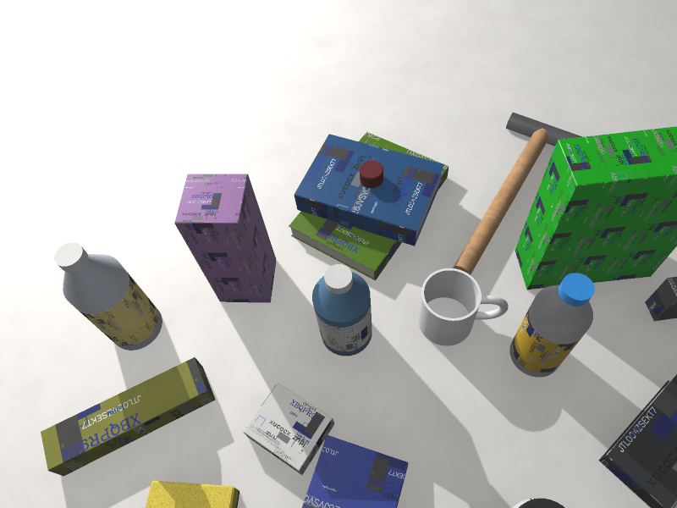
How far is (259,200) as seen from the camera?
823 mm

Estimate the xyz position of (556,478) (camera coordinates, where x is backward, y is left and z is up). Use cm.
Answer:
(-58.7, -23.9, -24.7)

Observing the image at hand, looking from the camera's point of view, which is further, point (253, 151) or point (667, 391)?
point (253, 151)

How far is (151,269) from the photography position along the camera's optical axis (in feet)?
2.53

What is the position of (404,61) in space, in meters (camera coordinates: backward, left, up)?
(-0.966, -0.120, 0.348)

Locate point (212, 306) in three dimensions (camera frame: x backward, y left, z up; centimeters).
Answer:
(-73.2, 17.2, -7.1)

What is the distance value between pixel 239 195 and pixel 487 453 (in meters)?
0.40

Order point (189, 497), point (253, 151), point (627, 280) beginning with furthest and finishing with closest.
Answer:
point (253, 151), point (627, 280), point (189, 497)

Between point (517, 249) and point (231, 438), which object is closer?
point (231, 438)

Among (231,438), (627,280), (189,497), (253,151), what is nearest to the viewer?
(189,497)

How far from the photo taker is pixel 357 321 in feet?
1.98

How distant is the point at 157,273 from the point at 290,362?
242 millimetres

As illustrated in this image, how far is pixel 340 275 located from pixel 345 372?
0.16 m

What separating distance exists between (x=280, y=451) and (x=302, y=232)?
296 mm

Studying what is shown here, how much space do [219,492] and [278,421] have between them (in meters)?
0.10

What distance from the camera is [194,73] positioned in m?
0.99

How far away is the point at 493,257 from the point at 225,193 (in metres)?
0.38

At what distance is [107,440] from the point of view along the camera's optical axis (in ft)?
2.00

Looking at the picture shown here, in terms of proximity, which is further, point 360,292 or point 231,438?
point 231,438

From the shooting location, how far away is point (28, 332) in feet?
2.40

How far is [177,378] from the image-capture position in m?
0.64

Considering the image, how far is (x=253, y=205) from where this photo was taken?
62.9cm

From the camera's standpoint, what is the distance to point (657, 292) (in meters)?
0.66
